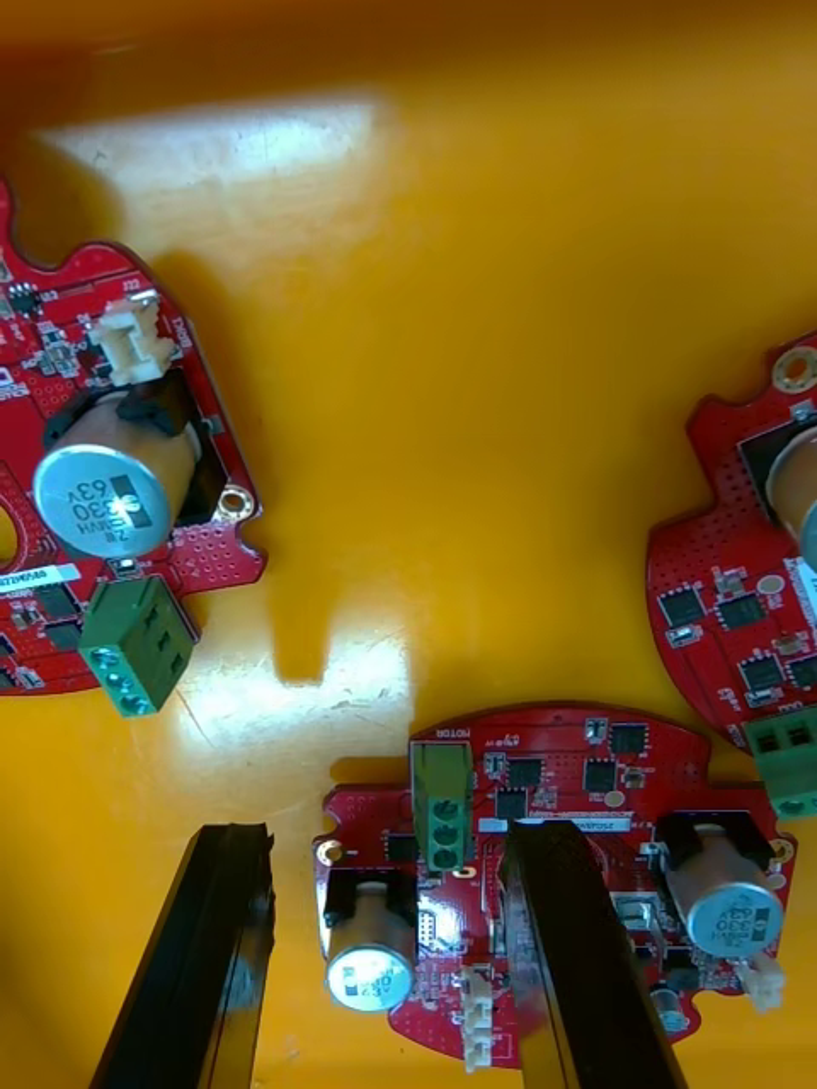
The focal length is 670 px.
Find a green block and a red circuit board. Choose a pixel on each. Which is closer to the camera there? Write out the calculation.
Green block: at (137, 644), depth ≈ 9.6 cm
Red circuit board: at (460, 921), depth ≈ 13.4 cm
Comparison: 9.6 < 13.4
Closer: green block
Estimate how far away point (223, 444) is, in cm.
9.0
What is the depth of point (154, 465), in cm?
7.5
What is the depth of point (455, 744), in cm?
12.1
